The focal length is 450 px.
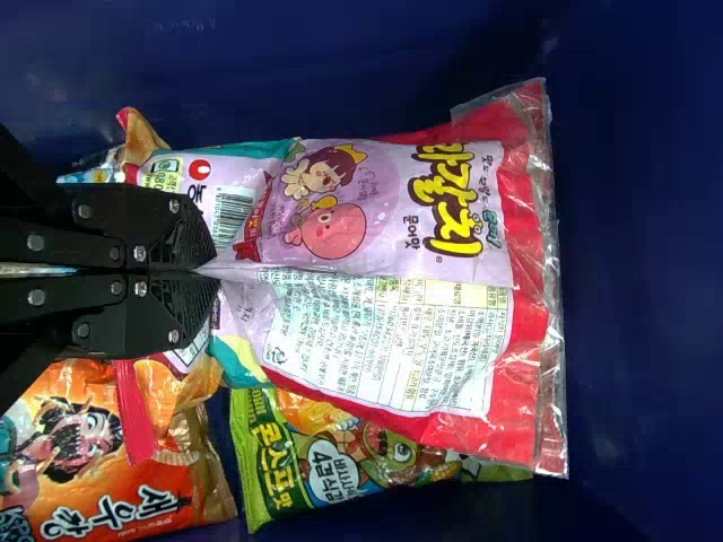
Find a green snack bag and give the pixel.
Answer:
(328, 463)

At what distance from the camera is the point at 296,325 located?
164 millimetres

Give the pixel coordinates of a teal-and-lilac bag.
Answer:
(226, 186)

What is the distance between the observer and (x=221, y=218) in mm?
187

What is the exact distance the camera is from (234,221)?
18.8 centimetres
